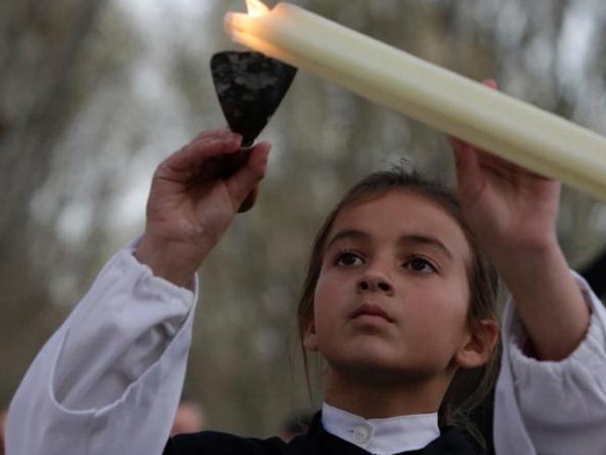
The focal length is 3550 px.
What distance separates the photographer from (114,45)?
162 feet

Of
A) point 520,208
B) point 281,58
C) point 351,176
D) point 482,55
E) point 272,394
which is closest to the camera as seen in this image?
point 281,58

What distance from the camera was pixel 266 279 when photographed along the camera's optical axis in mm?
59825

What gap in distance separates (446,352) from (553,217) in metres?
0.98

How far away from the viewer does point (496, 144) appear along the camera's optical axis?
374 cm

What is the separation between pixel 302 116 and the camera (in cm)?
5010

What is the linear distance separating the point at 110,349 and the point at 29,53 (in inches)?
1251

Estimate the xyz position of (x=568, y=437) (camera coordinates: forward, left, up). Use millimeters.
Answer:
(4780, -358, -283)

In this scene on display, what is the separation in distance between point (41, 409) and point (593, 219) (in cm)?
2739

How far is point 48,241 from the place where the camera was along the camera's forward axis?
46.4 metres

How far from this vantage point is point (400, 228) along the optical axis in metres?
5.68

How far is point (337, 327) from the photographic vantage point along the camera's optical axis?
5457 millimetres

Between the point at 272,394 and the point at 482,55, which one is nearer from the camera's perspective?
the point at 482,55

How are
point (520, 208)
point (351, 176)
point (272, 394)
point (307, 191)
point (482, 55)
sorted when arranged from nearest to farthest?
point (520, 208) < point (482, 55) < point (351, 176) < point (307, 191) < point (272, 394)

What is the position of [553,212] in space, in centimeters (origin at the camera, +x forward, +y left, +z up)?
(468, -33, 2)

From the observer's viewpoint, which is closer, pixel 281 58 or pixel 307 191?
pixel 281 58

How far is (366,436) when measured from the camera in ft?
18.3

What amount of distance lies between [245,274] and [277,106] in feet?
185

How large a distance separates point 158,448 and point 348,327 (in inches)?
18.3

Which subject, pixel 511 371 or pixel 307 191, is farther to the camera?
pixel 307 191

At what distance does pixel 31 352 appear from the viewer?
63.7m

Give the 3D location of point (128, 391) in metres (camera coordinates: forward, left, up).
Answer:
(4.98, 0.24, -0.23)

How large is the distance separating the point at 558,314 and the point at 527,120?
1.02 metres
